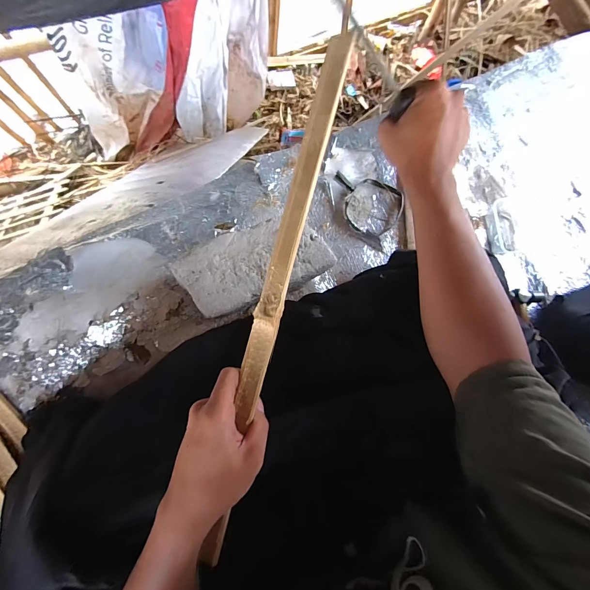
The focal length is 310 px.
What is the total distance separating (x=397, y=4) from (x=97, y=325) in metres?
1.52

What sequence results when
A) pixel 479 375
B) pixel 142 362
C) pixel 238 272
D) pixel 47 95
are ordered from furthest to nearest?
1. pixel 47 95
2. pixel 142 362
3. pixel 238 272
4. pixel 479 375

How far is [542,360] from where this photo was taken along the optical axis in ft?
1.26

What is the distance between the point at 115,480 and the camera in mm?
332

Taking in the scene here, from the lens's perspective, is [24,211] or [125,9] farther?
[24,211]

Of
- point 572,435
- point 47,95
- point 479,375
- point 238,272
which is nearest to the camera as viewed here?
point 572,435

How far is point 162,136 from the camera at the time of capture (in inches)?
41.37

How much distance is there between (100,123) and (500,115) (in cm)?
110.5

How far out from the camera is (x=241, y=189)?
0.60 m

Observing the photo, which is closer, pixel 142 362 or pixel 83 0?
pixel 142 362

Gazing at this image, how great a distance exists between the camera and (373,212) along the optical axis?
60.9 cm

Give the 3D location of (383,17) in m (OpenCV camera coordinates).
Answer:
(0.348, -1.092, 1.215)

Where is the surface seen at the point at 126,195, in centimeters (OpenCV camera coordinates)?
(-39.3, -23.1, 72.0)

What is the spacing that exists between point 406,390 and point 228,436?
22.7 centimetres

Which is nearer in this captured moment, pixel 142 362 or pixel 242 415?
pixel 242 415

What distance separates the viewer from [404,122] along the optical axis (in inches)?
13.42

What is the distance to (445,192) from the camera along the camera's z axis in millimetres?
331

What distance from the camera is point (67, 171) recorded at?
111.0cm

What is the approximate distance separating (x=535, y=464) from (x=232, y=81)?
119.7cm

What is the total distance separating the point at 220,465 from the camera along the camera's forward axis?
0.26 m

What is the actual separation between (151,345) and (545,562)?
0.52 metres

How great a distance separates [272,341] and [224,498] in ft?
0.46

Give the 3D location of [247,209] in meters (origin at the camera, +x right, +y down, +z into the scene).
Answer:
(-0.091, -0.162, 0.588)
